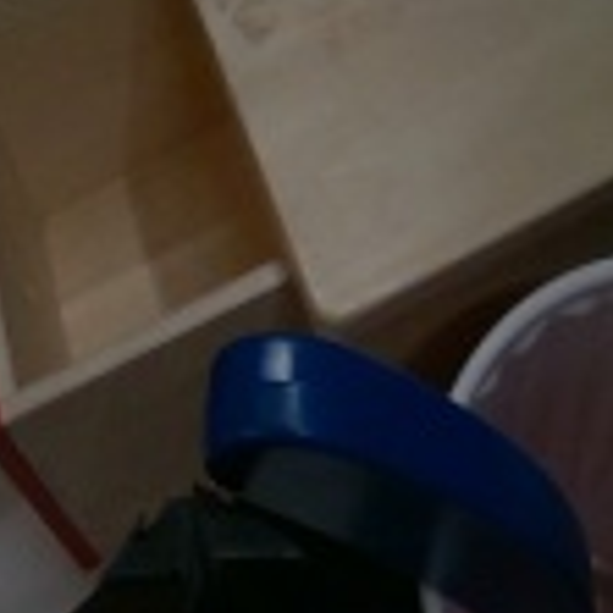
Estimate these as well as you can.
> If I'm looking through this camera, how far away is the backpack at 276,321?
not in frame
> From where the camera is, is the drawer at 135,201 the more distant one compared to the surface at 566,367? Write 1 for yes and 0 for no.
1
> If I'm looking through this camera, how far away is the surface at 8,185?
30.5 centimeters
